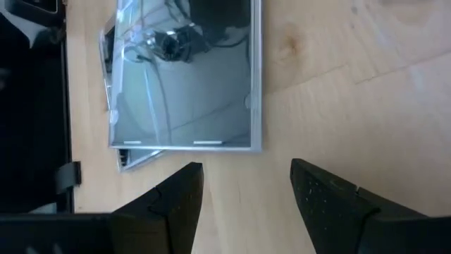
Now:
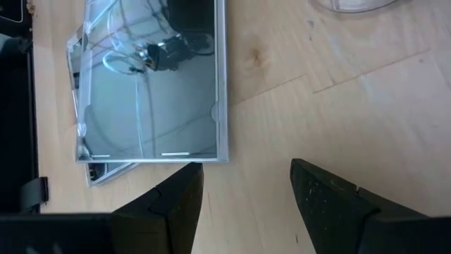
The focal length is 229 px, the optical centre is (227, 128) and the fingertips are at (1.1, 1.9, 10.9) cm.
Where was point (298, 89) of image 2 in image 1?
[338, 79]
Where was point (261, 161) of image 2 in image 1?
[294, 153]
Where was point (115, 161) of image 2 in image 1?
[146, 147]
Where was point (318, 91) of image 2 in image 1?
[360, 82]
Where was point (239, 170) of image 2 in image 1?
[271, 162]
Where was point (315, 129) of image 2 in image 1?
[355, 122]
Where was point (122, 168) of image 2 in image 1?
[153, 155]
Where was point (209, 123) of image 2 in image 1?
[242, 111]
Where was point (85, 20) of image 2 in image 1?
[118, 9]
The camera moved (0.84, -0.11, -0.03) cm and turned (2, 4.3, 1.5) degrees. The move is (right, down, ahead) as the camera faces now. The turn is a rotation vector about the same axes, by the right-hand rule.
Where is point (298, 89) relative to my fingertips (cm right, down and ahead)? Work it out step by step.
In image 1: (338, 79)
Lens distortion: small
Without the rotation = (338, 79) rotated by (-2, -4.3, -1.5) degrees = (316, 86)
Parallax in x = 316 - 298 = 18 px
Pixels from centre = 316 - 227 = 89 px
Depth = (focal length × move right - pixels from centre × move ahead) / parallax = (229 × 0.84 - 89 × (-0.03)) / 18 = (192.36 - (-2.67)) / 18 = 195.03 / 18 = 10.8 cm
Right of the camera = (x - centre x) × depth / focal length = (298 - 227) × 10.8 / 229 = 3.3 cm
Down from the camera = (y - centre y) × depth / focal length = (89 - 128) × 10.8 / 229 = -1.8 cm
From the fingertips = (right, down, depth) - fingertips = (3.3, -1.8, 10.8) - (1.1, 1.9, 10.9) = (2.2, -3.7, -0.1) cm
Between the fingers? no
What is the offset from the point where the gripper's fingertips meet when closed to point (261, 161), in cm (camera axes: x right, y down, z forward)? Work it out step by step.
In image 1: (294, 153)
Lens distortion: small
Without the rotation = (294, 153) rotated by (-2, -4.3, -1.5) degrees = (277, 159)
Parallax in x = 277 - 261 = 16 px
Pixels from centre = 277 - 227 = 50 px
Depth = (focal length × move right - pixels from centre × move ahead) / parallax = (229 × 0.84 - 50 × (-0.03)) / 16 = (192.36 - (-1.5)) / 16 = 193.86 / 16 = 12.1 cm
Right of the camera = (x - centre x) × depth / focal length = (261 - 227) × 12.1 / 229 = 1.8 cm
Down from the camera = (y - centre y) × depth / focal length = (161 - 128) × 12.1 / 229 = 1.7 cm
From the fingertips = (right, down, depth) - fingertips = (1.8, 1.7, 12.1) - (1.1, 1.9, 10.9) = (0.7, -0.2, 1.2) cm
Between the fingers? maybe
